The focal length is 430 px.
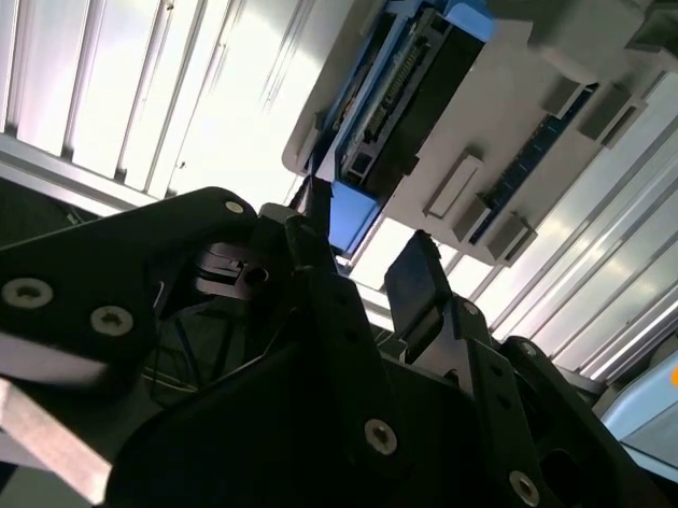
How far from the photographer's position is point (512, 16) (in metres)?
0.188

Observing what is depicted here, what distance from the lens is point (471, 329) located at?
4.47 inches

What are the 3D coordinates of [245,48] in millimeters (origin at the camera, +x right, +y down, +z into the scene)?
(-63, -138, 284)

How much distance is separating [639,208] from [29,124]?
48.2cm

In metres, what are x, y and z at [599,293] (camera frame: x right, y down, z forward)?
(0.245, 0.037, 0.397)

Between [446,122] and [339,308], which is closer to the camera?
[339,308]

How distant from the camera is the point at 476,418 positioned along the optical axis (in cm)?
8.2

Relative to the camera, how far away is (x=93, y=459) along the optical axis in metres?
0.059

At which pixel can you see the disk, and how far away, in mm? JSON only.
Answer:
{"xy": [398, 94], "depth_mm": 154}

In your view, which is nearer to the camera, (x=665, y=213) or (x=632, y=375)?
(x=665, y=213)

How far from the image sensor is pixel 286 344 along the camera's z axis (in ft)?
0.287

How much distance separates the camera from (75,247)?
76mm

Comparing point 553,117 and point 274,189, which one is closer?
point 553,117

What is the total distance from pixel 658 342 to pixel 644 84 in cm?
26.6

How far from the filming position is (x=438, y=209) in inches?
12.96

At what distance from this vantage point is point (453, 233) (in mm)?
349

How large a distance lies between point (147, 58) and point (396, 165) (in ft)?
0.710

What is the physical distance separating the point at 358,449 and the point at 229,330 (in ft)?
4.589
